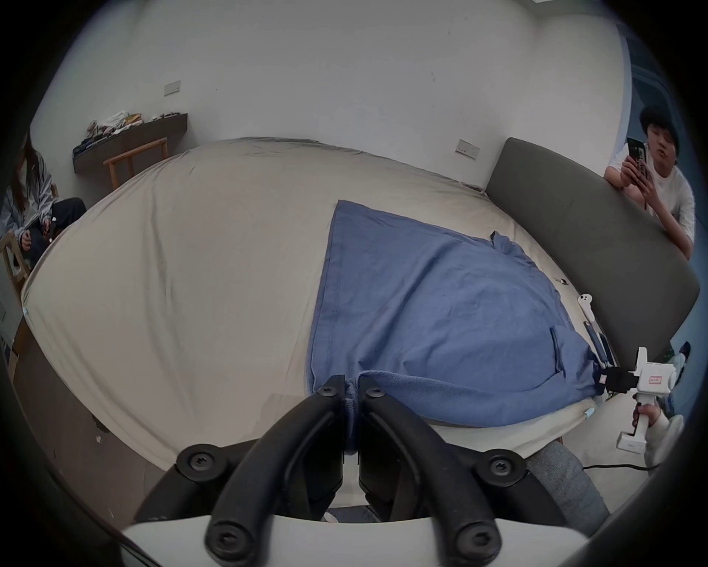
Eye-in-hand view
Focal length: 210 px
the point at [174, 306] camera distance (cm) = 20.9
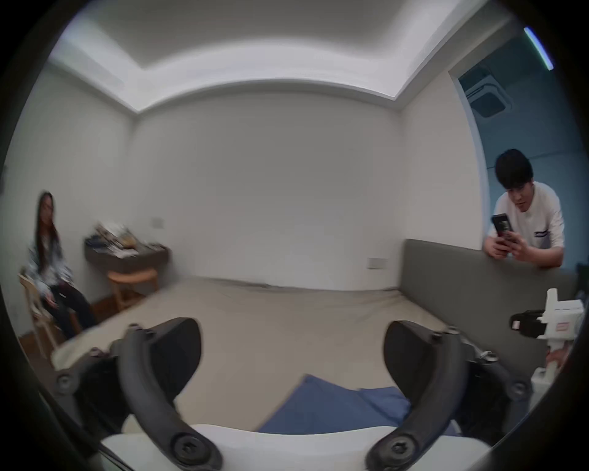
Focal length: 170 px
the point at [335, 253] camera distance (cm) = 146.8
